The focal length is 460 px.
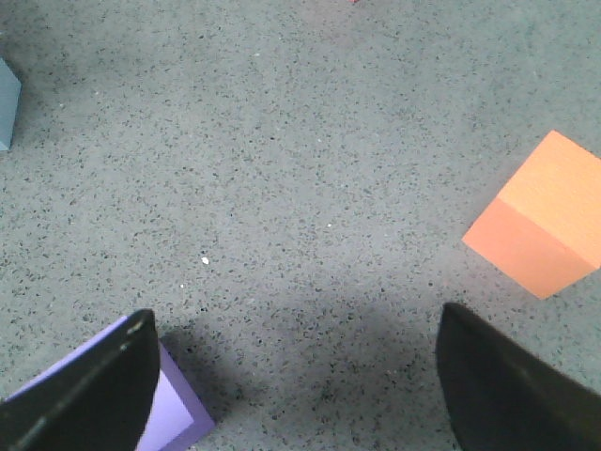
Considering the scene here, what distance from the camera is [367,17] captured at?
1.275ft

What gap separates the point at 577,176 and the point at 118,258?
27.3 cm

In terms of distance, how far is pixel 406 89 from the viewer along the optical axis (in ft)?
1.168

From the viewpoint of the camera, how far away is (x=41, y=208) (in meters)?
0.310

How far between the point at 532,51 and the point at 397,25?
0.109 meters

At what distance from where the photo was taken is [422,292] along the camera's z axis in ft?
0.945

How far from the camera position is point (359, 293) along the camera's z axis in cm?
28.7

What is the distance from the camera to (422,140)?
336 millimetres

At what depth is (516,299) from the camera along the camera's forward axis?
28.7cm

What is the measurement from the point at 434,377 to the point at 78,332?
210 mm

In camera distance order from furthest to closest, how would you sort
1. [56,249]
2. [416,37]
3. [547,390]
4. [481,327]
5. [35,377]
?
[416,37]
[56,249]
[35,377]
[481,327]
[547,390]

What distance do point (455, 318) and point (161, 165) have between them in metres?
0.264

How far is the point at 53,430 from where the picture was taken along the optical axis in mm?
71

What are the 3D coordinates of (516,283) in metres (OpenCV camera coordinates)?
(0.137, 0.043, 0.291)

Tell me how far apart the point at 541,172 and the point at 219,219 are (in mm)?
194

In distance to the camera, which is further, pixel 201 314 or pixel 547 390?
pixel 201 314

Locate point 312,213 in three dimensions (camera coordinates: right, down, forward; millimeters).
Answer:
(10, -1, 310)

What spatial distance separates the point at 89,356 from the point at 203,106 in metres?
0.283

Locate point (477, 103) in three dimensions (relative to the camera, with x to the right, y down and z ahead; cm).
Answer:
(13.6, -8.3, 35.1)

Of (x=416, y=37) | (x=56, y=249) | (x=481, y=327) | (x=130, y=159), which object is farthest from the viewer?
(x=416, y=37)

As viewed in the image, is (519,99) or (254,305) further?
(519,99)

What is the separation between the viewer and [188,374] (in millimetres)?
266
